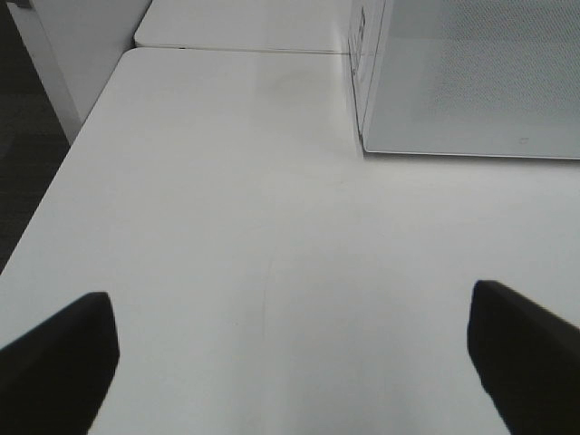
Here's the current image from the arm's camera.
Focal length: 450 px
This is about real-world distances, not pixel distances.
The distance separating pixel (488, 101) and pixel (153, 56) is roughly 0.479m.
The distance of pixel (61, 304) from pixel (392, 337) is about 0.294m.
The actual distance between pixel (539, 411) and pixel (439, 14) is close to 0.376m.
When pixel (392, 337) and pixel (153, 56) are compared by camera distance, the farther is pixel (153, 56).
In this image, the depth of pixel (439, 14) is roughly 0.397m.
